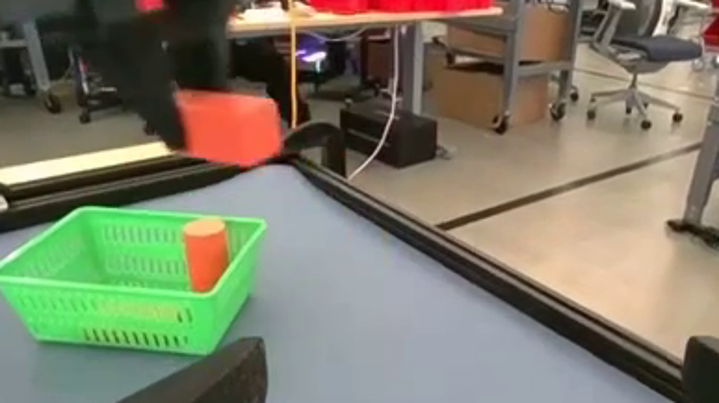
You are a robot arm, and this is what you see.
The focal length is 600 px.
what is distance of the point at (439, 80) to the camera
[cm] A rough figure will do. 394 cm
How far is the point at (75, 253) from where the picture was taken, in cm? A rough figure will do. 47 cm
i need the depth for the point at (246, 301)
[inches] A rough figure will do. 18 in
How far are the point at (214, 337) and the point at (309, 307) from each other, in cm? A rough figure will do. 8 cm
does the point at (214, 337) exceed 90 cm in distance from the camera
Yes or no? no
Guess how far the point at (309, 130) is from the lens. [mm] 738 mm
